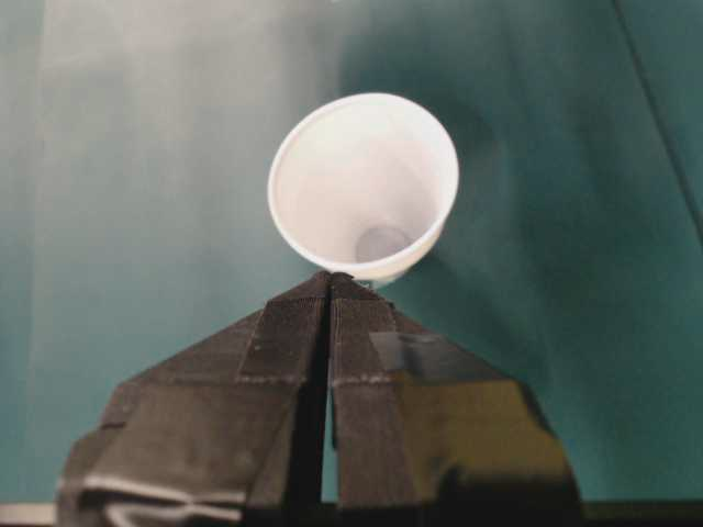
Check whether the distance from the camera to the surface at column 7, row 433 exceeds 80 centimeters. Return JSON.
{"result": false}
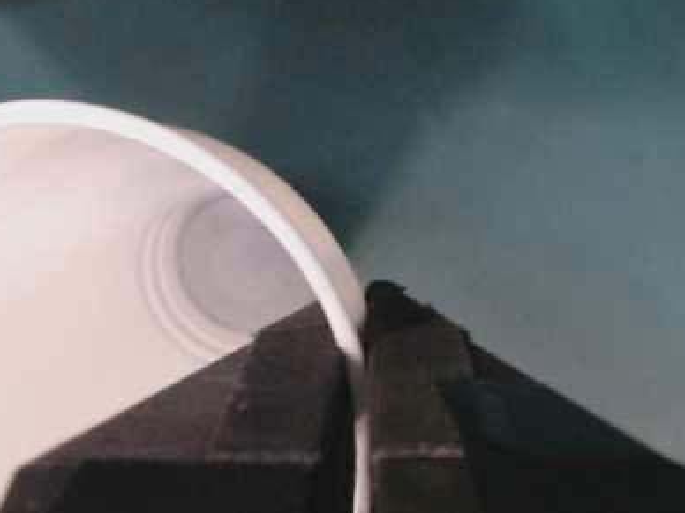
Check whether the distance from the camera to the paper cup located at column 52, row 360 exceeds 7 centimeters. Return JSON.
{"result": true}
